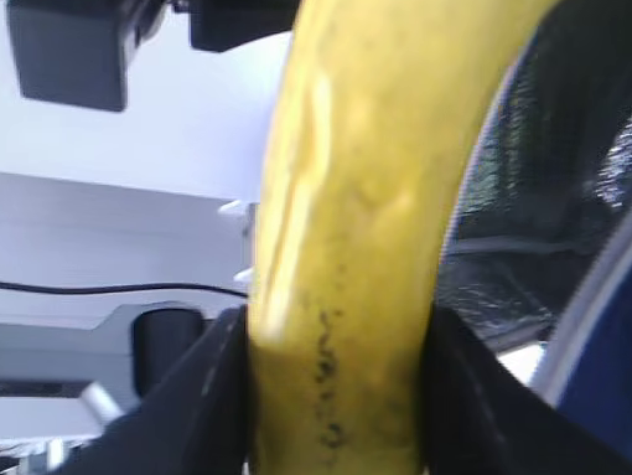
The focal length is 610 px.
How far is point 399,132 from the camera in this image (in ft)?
0.283

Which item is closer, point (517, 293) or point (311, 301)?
point (311, 301)

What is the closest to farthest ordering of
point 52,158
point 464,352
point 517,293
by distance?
point 464,352 → point 517,293 → point 52,158

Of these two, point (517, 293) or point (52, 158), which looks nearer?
point (517, 293)

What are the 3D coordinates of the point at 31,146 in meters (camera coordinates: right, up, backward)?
(-0.292, 0.093, -0.642)

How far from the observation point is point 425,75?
0.277ft

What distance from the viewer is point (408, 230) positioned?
0.091 m

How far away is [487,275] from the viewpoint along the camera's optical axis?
0.831 ft

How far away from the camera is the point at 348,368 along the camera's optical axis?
9.5cm

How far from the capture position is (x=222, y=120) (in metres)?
0.710

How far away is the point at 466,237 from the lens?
0.860ft

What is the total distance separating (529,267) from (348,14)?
0.201 m

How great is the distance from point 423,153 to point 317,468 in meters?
0.053

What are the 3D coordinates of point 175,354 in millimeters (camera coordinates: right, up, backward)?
(-108, -89, -477)

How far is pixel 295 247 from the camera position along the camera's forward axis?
3.61 inches

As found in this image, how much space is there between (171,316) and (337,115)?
16.78 inches

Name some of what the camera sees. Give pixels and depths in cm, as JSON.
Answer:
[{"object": "banana", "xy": [352, 269], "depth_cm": 9.2}]

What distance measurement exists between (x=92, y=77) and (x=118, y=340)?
0.363 meters
